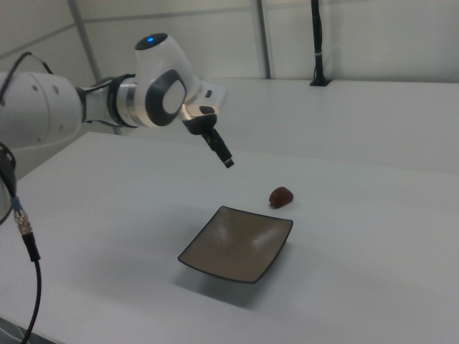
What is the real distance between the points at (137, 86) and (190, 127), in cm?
18.7
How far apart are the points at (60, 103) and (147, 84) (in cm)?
21.3
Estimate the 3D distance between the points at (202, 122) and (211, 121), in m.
0.02
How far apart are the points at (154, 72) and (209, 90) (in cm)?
14.2
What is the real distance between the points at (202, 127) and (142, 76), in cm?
19.8
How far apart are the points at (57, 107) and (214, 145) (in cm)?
40.8
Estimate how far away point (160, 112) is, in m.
0.81
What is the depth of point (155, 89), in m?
0.80
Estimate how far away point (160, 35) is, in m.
0.84
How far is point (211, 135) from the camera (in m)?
0.98
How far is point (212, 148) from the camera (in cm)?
100.2
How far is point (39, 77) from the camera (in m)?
0.61
